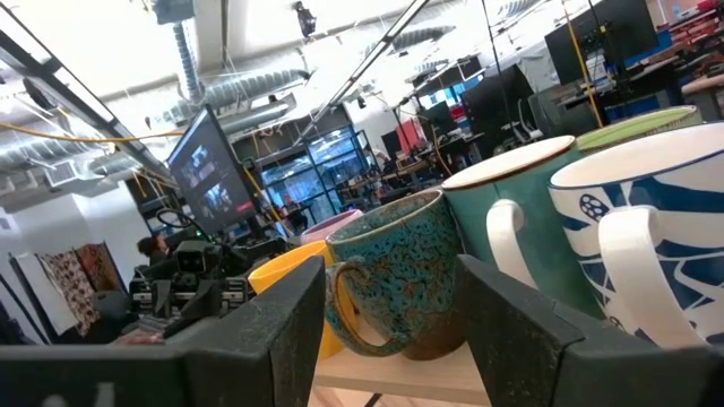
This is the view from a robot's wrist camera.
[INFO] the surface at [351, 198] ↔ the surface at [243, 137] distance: 177 centimeters
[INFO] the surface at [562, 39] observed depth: 271 centimeters
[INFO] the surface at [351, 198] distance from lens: 547 centimeters
